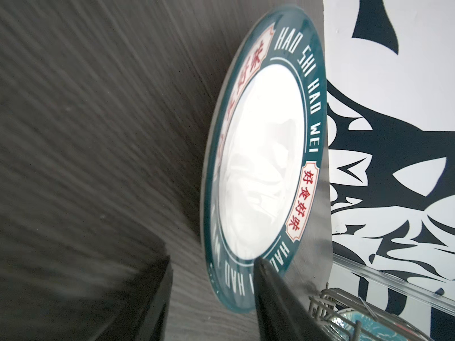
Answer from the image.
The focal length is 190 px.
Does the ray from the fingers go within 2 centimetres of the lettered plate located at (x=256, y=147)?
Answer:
No.
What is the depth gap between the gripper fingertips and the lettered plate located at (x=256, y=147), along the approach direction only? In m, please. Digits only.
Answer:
0.066
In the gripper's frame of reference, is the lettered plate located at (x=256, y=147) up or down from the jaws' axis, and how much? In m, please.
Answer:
0.036 up
